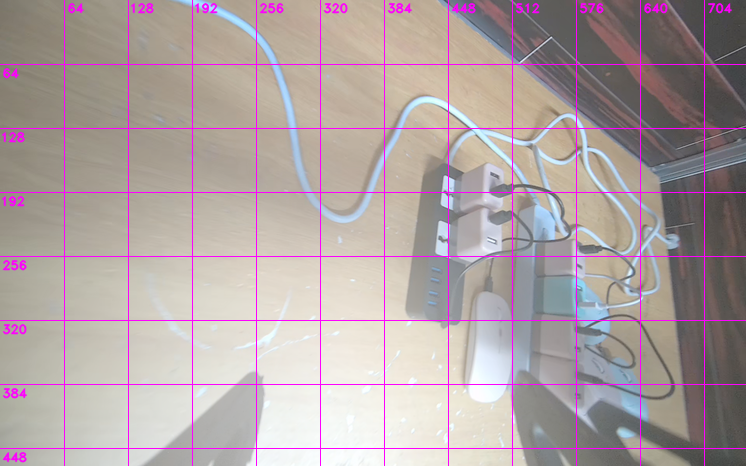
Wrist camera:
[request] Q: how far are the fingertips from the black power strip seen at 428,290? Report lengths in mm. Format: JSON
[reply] {"estimate_mm": 164}
